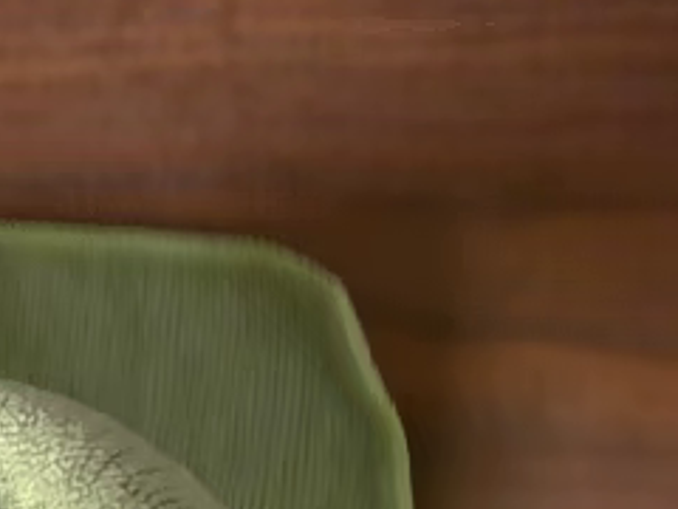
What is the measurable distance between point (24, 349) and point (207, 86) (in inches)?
2.85

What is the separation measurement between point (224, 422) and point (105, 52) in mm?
88

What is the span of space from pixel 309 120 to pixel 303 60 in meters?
0.013

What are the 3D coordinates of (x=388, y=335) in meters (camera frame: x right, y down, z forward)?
(0.009, 0.017, 0.196)

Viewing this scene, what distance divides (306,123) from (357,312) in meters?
0.042

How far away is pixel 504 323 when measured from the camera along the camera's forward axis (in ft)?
0.640

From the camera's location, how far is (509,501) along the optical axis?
191mm

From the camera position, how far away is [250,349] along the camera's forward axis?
19.8 centimetres

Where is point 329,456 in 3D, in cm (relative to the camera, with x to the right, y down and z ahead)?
(-0.2, 4.2, 19.4)

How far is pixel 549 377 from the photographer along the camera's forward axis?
193 mm

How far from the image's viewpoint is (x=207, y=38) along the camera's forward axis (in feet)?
0.679

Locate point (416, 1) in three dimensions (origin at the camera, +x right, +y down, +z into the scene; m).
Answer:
(0.015, -0.053, 0.205)

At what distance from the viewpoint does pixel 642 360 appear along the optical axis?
0.632 feet

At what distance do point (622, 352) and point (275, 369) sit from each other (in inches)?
2.67

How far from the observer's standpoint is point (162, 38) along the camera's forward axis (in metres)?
0.207

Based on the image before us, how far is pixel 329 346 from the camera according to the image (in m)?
0.197

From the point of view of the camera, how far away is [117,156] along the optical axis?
20.5 cm

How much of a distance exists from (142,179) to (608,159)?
0.095 meters
